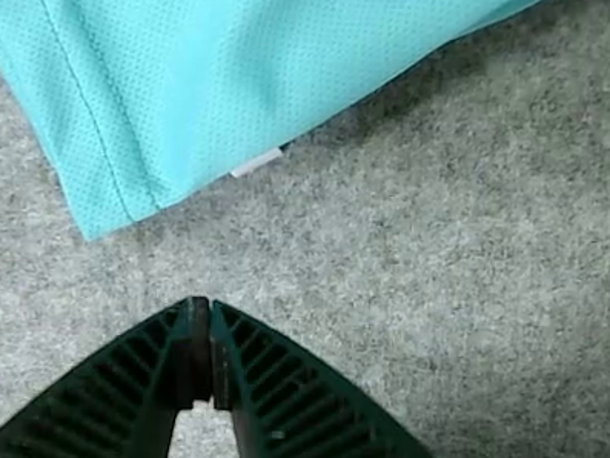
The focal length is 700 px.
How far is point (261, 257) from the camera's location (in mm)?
179

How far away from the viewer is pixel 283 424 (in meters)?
0.10

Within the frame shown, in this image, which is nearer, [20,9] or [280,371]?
[280,371]

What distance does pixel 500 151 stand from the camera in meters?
0.17

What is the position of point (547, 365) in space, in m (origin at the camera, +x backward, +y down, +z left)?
(-0.183, 0.034, -0.060)

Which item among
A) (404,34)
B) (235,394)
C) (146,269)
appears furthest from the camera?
(146,269)

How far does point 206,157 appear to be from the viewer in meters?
0.15

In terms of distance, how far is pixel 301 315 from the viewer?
182mm

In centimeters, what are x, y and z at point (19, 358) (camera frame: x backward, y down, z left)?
(-19.0, 3.6, 7.9)

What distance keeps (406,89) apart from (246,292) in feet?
0.21

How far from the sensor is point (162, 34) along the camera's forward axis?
0.16 meters

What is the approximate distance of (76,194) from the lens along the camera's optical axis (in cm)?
16.7

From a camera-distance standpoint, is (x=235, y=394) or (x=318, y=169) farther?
(x=318, y=169)

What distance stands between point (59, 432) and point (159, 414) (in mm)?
17

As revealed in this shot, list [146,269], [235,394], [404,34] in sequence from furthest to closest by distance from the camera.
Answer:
[146,269], [404,34], [235,394]

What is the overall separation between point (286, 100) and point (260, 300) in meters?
0.06

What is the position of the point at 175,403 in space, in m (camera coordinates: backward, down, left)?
(-0.117, 0.029, 0.022)

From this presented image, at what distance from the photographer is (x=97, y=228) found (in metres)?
0.17

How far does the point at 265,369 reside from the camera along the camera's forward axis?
11.2 cm

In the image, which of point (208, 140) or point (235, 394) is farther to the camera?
point (208, 140)

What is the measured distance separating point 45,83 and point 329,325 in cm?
9.3

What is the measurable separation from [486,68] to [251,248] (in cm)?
7.0

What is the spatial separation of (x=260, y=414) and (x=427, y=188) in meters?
0.09
